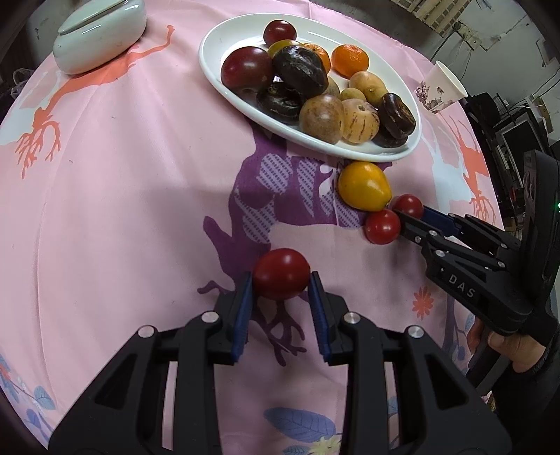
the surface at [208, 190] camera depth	14.1 cm
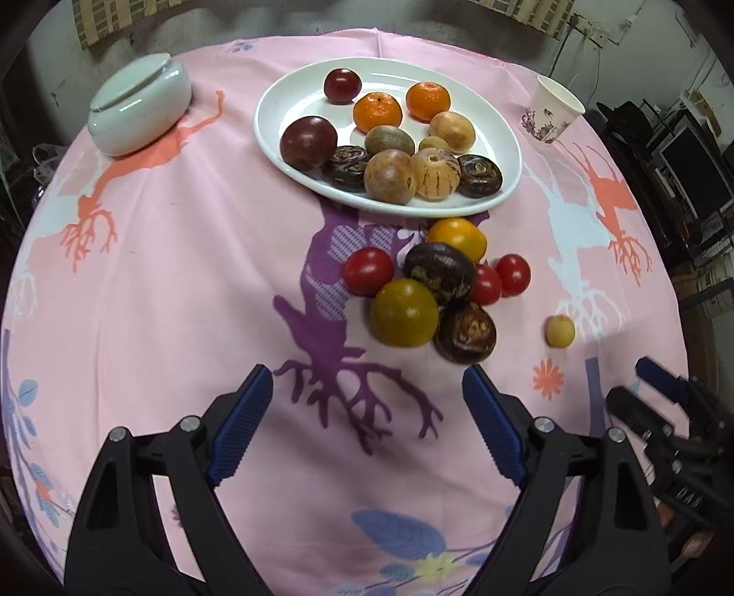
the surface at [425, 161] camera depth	18.8 cm
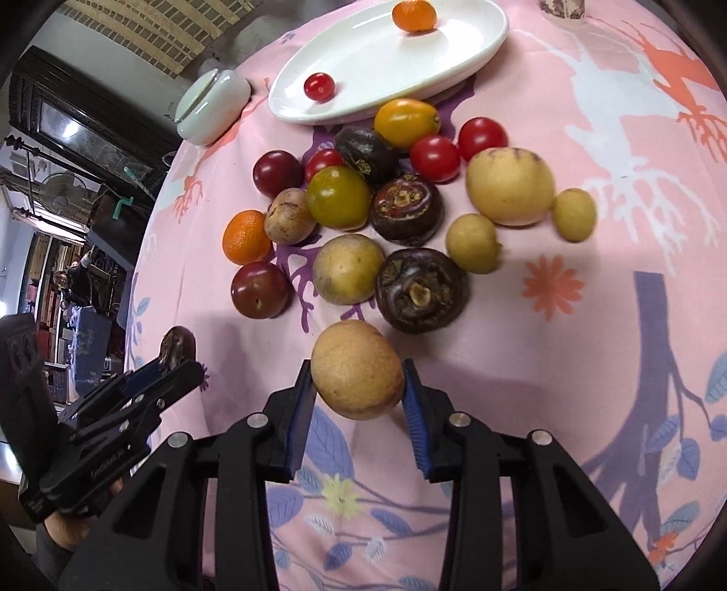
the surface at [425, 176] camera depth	14.7 cm
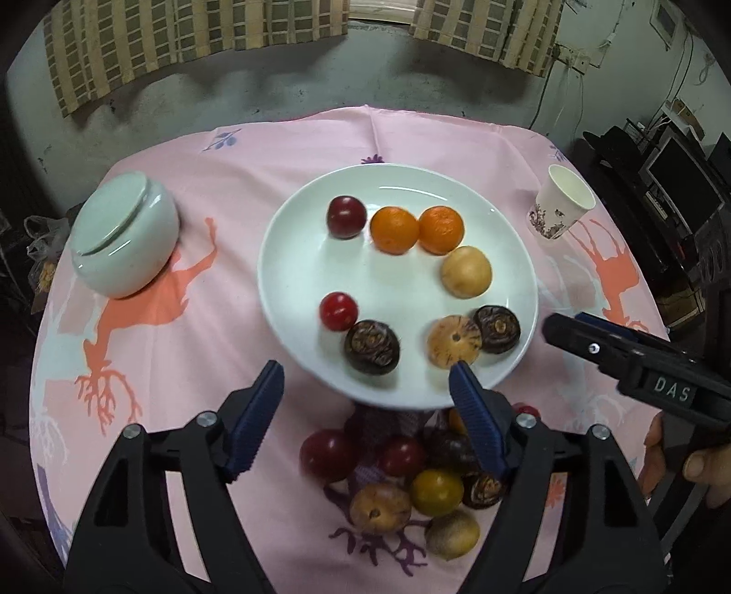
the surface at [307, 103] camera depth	72.4 cm
